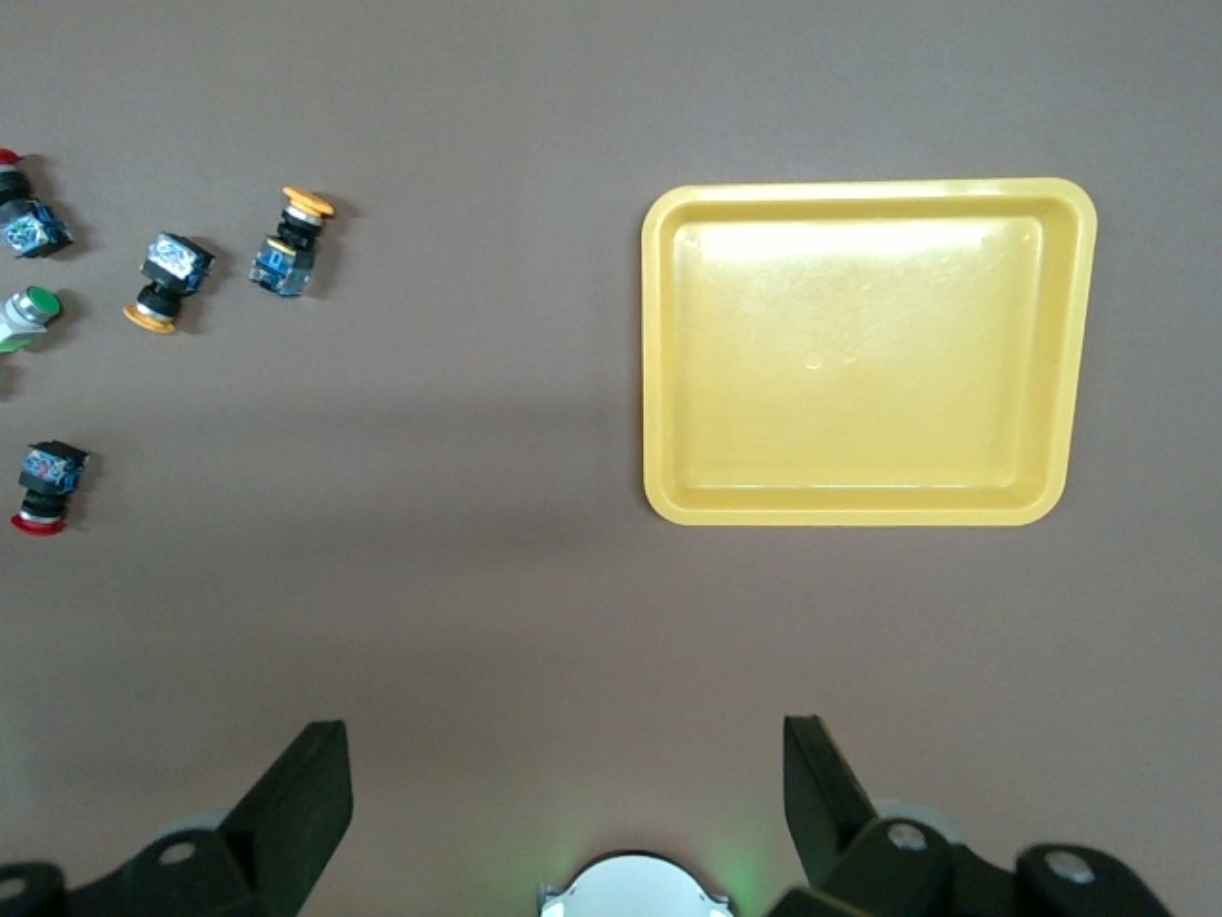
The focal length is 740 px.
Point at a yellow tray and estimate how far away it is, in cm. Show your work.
Position in the image: (869, 350)
Edge pixels: (642, 352), (1081, 352)
Size in pixels = 1081 - 642 = 439 px
Real size: about 33.3 cm
Depth = focal length * real size / size in pixels = 740 * 33.3 / 439 = 56.1 cm
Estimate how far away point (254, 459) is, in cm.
64.7
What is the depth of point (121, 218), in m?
0.607
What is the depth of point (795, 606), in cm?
64.4
